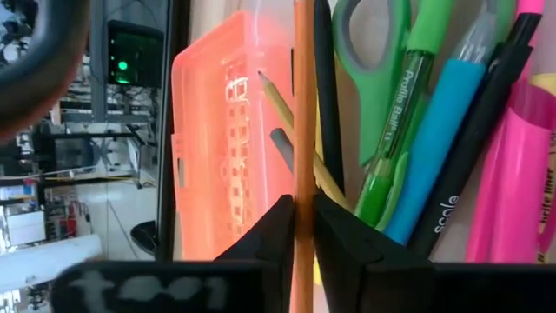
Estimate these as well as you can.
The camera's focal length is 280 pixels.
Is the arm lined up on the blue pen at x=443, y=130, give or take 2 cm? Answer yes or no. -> No.
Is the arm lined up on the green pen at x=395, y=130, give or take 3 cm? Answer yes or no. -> No.
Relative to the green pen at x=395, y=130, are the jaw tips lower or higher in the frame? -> Lower.
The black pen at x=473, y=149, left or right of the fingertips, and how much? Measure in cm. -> Right: 5.8 cm.
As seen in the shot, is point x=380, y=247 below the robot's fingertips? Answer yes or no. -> Yes.
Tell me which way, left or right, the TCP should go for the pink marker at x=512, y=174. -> Right.
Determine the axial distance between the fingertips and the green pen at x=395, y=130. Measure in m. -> 0.012 m.
